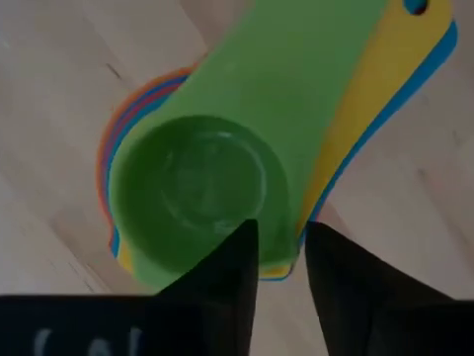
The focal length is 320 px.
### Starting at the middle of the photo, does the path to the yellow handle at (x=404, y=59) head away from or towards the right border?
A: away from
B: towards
B

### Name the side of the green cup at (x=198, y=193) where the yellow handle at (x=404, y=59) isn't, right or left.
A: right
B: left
B

